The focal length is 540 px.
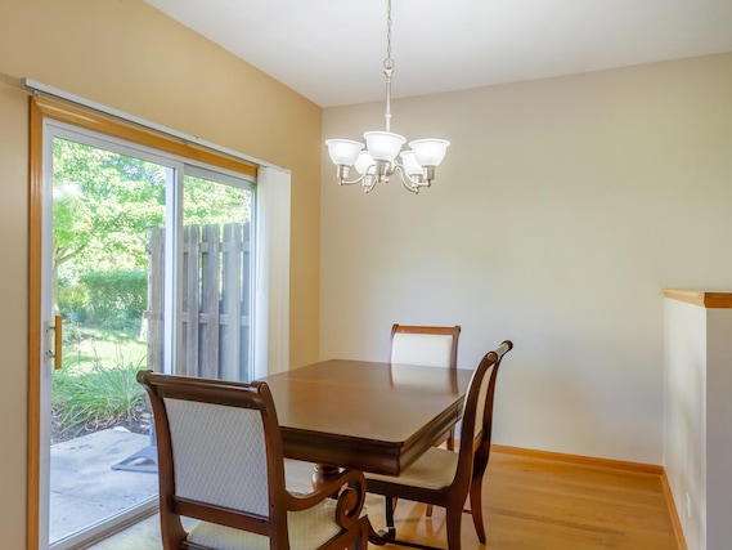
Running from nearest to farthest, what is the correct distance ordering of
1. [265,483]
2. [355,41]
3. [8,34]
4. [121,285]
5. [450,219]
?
[265,483], [8,34], [121,285], [355,41], [450,219]

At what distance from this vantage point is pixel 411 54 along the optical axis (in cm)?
342

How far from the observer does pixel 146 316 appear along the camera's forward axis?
290 cm

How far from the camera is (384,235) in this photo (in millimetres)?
4304

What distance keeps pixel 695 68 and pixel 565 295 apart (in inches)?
64.9

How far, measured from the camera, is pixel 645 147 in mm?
3611

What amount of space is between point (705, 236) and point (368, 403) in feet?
8.76

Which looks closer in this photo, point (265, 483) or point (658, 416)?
point (265, 483)

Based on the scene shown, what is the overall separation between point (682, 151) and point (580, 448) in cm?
208

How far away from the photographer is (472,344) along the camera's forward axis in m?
4.01

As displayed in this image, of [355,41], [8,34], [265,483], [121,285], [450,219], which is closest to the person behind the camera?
[265,483]

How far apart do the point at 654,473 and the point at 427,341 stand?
5.93 feet

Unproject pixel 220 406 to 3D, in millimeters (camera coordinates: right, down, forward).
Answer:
(-400, 361, 1466)

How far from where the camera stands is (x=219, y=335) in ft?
11.5

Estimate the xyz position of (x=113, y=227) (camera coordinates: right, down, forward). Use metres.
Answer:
(-1.28, -0.24, 2.69)

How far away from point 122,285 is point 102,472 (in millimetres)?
952

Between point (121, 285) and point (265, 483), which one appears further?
point (121, 285)

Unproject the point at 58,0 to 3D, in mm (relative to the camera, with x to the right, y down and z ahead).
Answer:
(-1328, -1183, 2278)

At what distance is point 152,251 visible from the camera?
9.64ft

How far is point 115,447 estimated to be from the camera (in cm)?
276

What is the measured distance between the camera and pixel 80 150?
8.10ft

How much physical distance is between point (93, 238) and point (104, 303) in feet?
1.07
